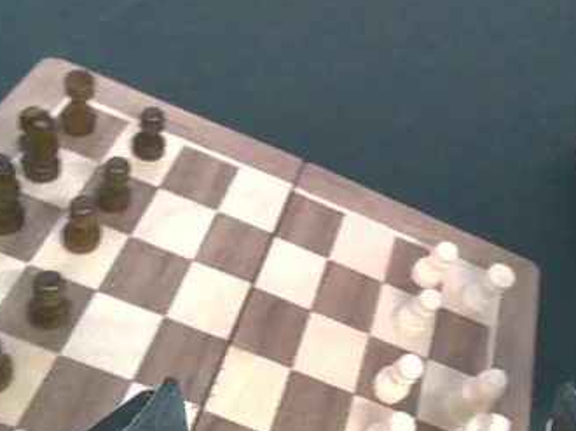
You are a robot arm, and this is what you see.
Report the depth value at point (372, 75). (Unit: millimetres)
The range from the camera to point (372, 75) is 463 mm.

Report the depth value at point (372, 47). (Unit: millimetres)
The range from the camera to point (372, 47) is 481 mm.

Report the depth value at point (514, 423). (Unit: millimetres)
The range from the camera to point (514, 423) is 309 mm.

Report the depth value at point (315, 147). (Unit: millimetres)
The range from the camera to point (315, 147) is 410 mm.

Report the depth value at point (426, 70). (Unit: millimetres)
The range from the camera to point (426, 70) is 484 mm.

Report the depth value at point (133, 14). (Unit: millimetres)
The range from the camera to point (133, 14) is 435 mm.

